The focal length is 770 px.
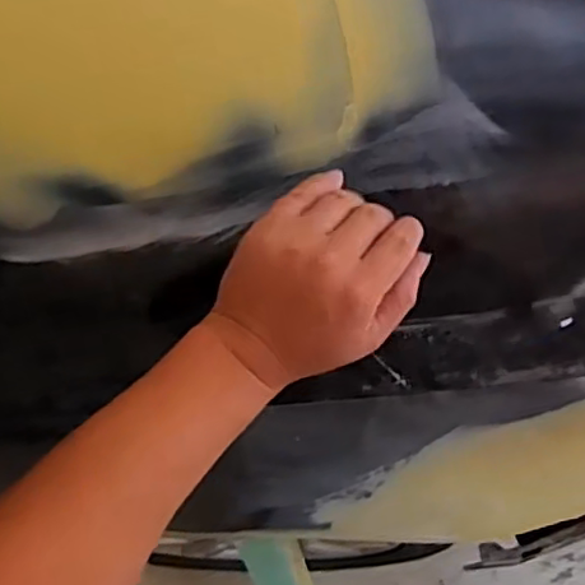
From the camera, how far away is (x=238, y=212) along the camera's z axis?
1.791ft

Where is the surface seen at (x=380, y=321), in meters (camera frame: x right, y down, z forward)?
(0.053, 0.018, 0.459)

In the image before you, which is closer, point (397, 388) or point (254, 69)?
point (254, 69)

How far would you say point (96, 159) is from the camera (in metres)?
0.53

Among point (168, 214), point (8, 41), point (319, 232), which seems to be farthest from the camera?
point (168, 214)

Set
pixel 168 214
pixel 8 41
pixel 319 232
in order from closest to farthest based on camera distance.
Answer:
pixel 319 232, pixel 8 41, pixel 168 214

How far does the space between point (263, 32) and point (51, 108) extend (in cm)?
14.5

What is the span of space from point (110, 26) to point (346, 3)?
14.7cm

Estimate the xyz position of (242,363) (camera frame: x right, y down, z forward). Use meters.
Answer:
(-0.028, 0.042, 0.448)

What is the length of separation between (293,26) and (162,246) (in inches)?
7.24

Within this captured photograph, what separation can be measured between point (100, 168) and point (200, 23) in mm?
117

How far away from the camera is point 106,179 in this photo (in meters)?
0.53

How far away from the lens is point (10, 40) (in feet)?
1.61

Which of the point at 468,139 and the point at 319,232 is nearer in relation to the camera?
the point at 319,232

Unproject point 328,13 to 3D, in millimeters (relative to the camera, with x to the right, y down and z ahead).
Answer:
(23, -174, 485)

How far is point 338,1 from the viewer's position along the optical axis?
481 millimetres

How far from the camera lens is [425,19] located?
0.49 meters

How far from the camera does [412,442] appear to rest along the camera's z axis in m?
0.67

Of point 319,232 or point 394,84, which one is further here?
point 394,84

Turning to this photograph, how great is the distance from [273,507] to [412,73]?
43.9 centimetres

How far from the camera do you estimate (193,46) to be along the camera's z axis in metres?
0.50

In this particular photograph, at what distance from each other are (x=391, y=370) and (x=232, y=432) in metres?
0.18
